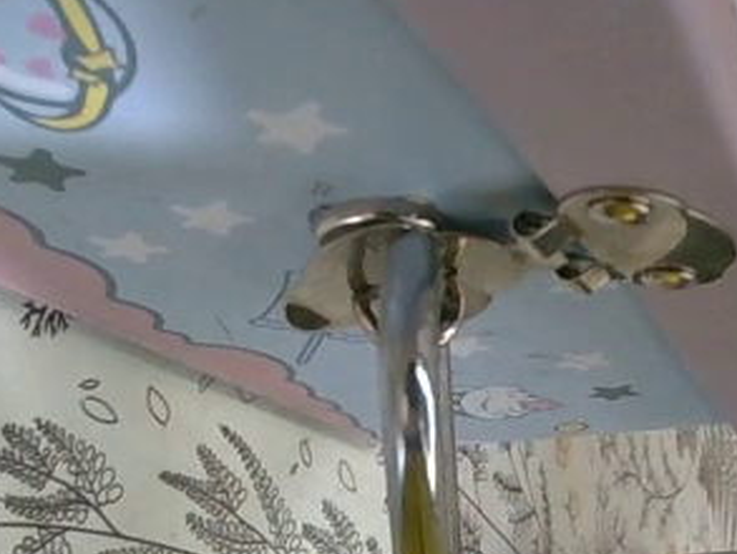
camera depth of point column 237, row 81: 2.6 in
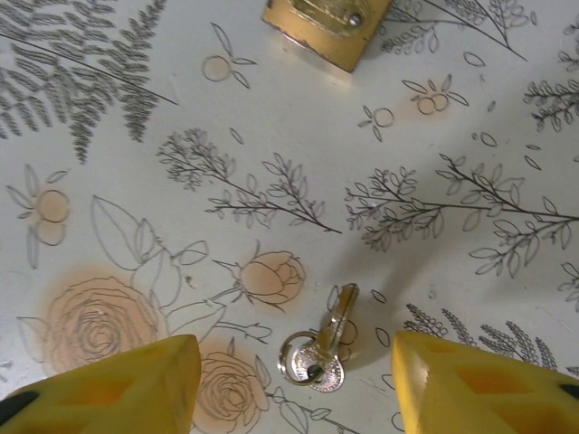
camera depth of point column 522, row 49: 4.0 in
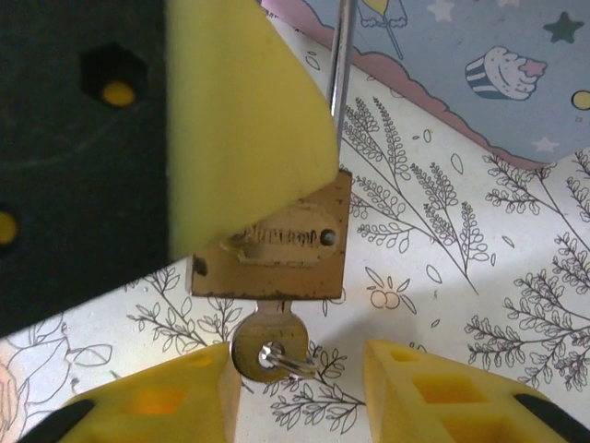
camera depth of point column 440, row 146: 4.6 in
